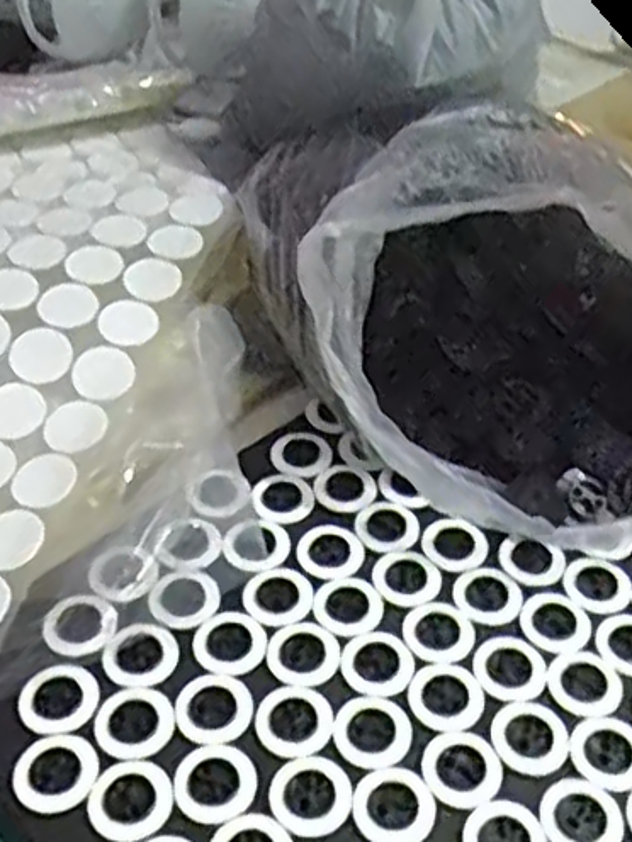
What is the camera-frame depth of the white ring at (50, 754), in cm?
35.0
